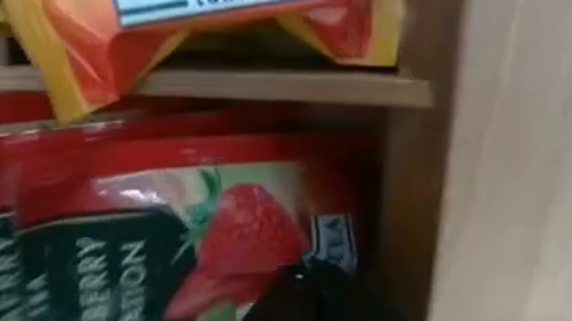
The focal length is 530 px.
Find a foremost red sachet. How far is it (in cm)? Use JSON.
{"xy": [167, 221], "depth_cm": 9.9}
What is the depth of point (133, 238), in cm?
9.8
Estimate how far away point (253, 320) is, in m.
0.08
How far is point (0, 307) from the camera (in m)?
0.09
